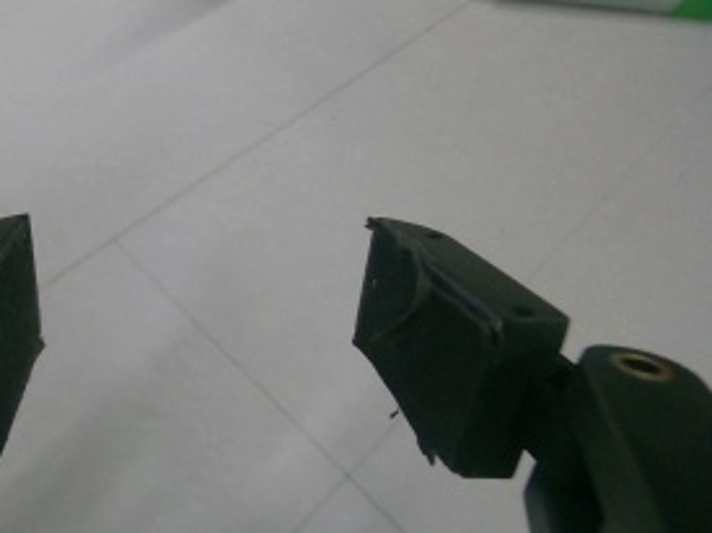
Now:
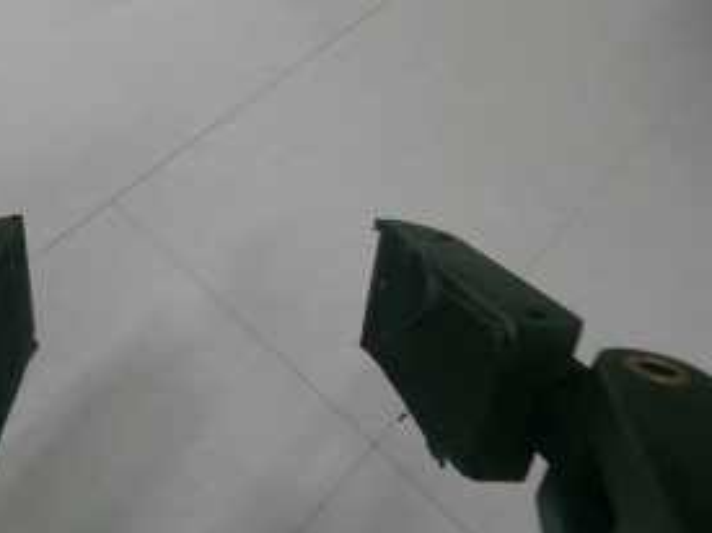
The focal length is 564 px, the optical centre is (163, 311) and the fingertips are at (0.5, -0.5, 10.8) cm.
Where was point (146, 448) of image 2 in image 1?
[135, 471]
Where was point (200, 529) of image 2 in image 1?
out of view
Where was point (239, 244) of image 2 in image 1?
[230, 285]
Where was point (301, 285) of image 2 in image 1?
[286, 325]
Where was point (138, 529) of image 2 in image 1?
out of view
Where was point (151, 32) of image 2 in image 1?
[158, 85]
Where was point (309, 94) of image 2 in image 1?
[300, 148]
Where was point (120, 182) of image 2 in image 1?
[122, 222]
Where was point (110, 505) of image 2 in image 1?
[99, 524]
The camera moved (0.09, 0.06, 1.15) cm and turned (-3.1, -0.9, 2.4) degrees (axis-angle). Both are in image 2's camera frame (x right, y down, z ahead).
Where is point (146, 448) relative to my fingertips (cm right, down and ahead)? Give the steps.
Same point in image 1: (135, 471)
Lens distortion: small
With the camera's turn undone = (135, 471) rotated by (3.1, 0.9, -2.4) degrees = (150, 439)
Parallax in y = 439 − 448 = -9 px, too small to triangulate
Depth ≈ 12.8 cm
Right of the camera = (x − centre x) × depth / focal length = (146 − 163) × 12.8 / 564 = -0.4 cm
Down from the camera = (y − centre y) × depth / focal length = (448 − 311) × 12.8 / 564 = 3.1 cm
From the fingertips = (right, down, depth) − fingertips = (-0.4, 3.1, 12.8) − (0.5, -0.5, 10.8) = (-0.9, 3.6, 2.0) cm
Between the fingers? no
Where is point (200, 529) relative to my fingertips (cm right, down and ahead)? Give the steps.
Same point in image 1: out of view, so can't triangulate
Depth ≈ 12.1 cm
Right of the camera = (x − centre x) × depth / focal length = (200 − 163) × 12.1 / 564 = 0.8 cm
Down from the camera = (y − centre y) × depth / focal length = (529 − 311) × 12.1 / 564 = 4.7 cm
From the fingertips = (right, down, depth) − fingertips = (0.8, 4.7, 12.1) − (0.5, -0.5, 10.8) = (0.3, 5.2, 1.3) cm
Between the fingers? no
